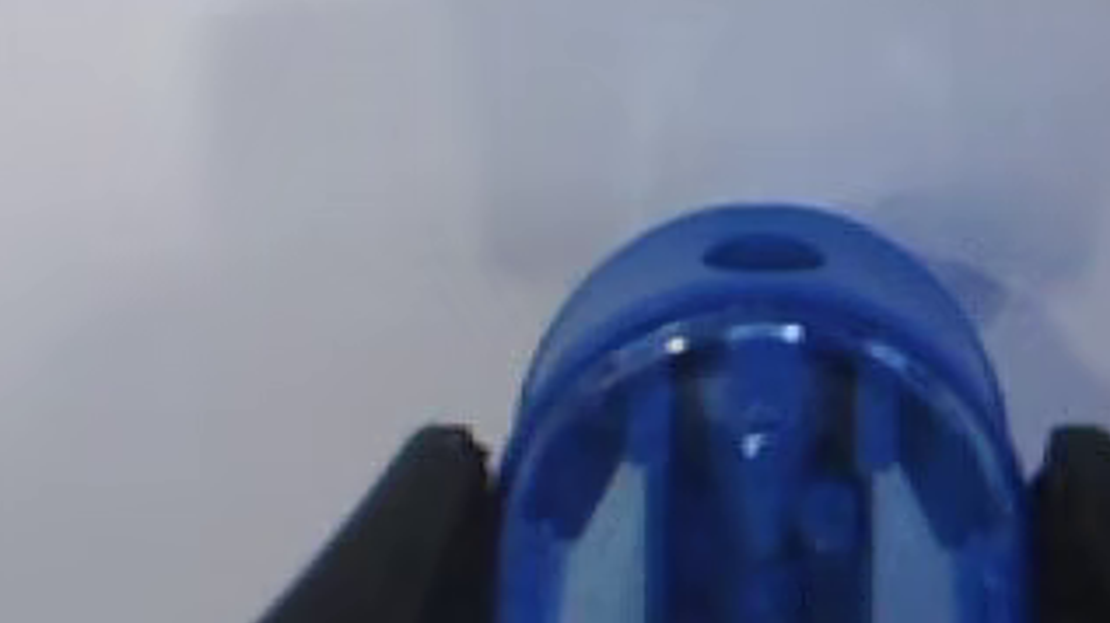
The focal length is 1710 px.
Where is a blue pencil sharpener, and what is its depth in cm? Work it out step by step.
Pixel: (765, 495)
Edges: (505, 511), (1020, 511)
Apparent size = 1020 - 505 = 515 px
True size: about 3.3 cm
Depth = focal length * true size / apparent size = 1710 * 3.3 / 515 = 11.0 cm
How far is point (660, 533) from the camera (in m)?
0.11
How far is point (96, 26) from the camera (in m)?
0.14
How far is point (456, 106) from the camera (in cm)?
13.6
